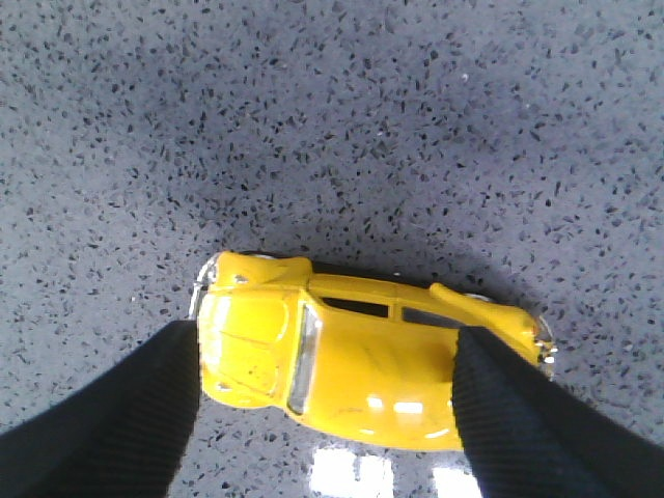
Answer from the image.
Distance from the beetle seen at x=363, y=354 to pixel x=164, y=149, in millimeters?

97

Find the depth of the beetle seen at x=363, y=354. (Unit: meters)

0.135

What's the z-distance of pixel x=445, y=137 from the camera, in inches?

6.5

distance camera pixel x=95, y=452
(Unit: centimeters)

6.9

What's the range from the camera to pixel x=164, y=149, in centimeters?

17.4

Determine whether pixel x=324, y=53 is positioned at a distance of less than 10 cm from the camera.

Nope.

